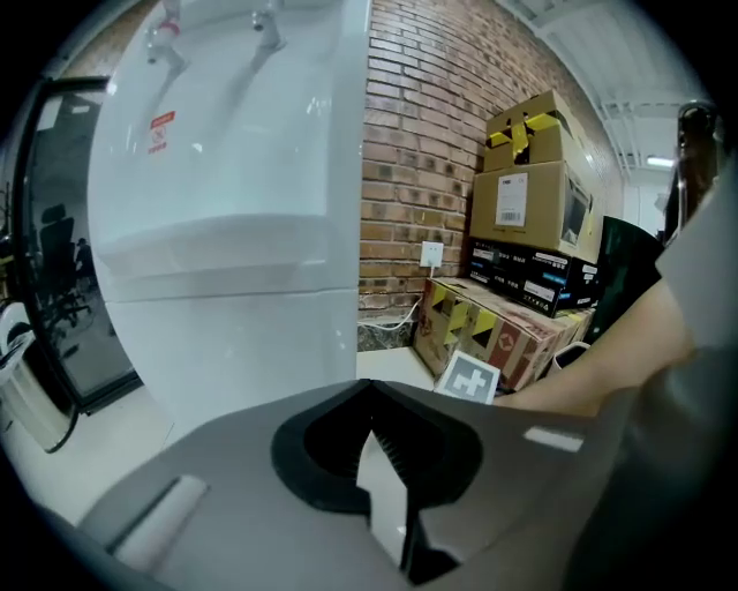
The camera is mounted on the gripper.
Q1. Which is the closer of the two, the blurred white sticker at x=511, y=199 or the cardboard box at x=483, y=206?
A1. blurred white sticker

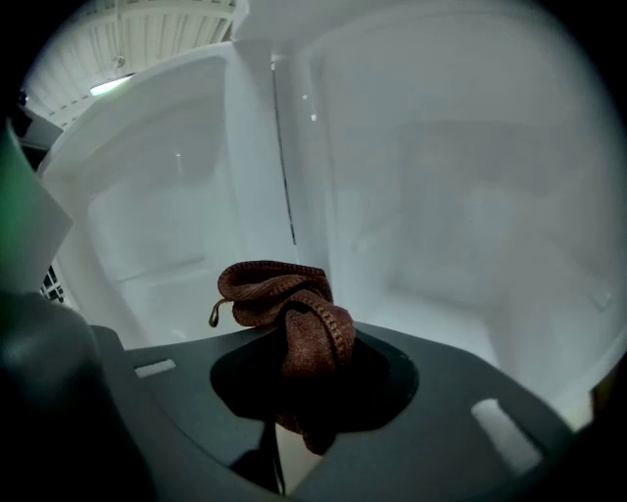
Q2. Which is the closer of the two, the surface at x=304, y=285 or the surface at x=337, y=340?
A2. surface at x=337, y=340

